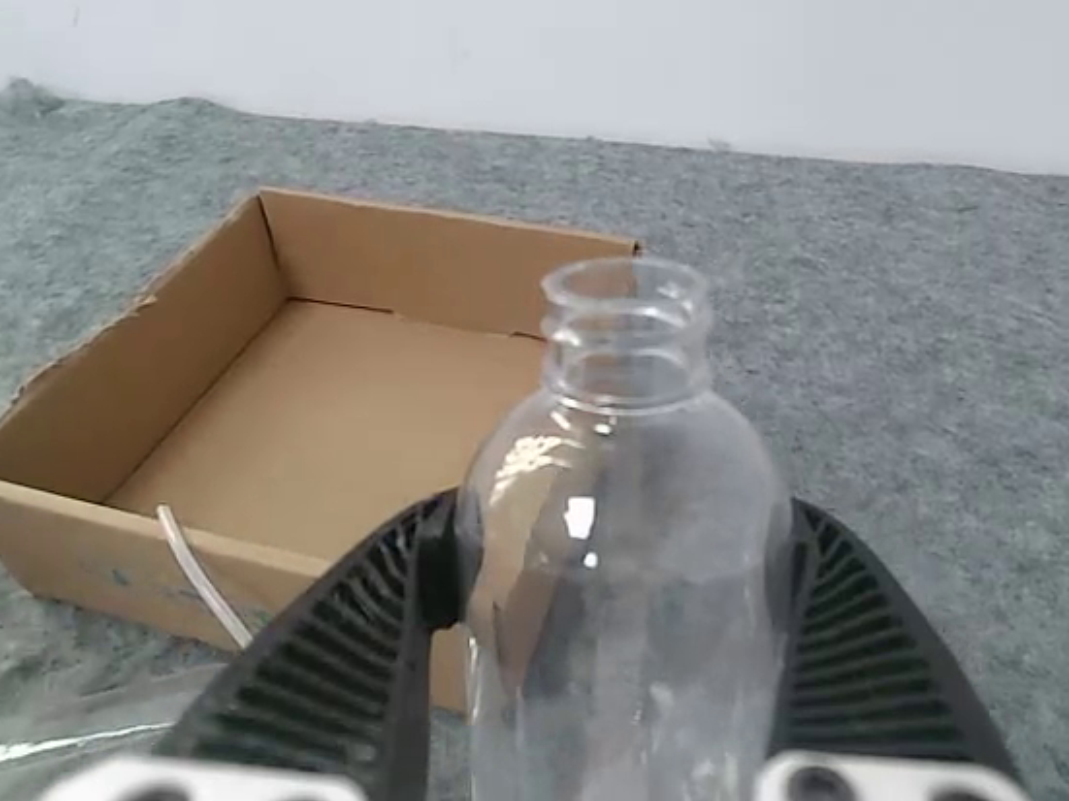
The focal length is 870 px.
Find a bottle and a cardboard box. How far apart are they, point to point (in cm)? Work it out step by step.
Bottle: at (627, 511), depth ≈ 10.8 cm
Cardboard box: at (311, 377), depth ≈ 32.9 cm
Gap across the image ≈ 11.3 cm
Depth gap = 32.9 − 10.8 = 22.1 cm
Distance = √(gap across the image² + depth gap²) = √(11.3² + 22.1²) = 24.8 cm
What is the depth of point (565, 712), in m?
0.113
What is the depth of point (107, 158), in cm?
45.8
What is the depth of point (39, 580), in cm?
24.9
